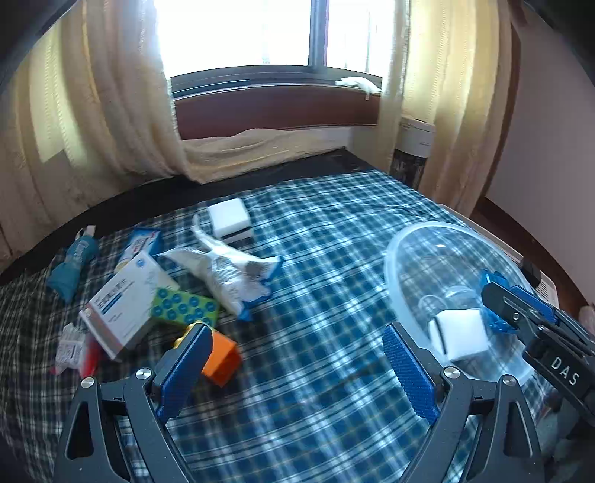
> How far back from the lens is point x=198, y=99? Tell me briefly.
33 centimeters, roughly.
> I'm trying to figure out if point x=187, y=146 or point x=160, y=325 is closer to the camera. Which? Tell me briefly.
Going with point x=160, y=325.
> Need to know if point x=273, y=302 is further from the camera than point x=365, y=429. True or false?
True
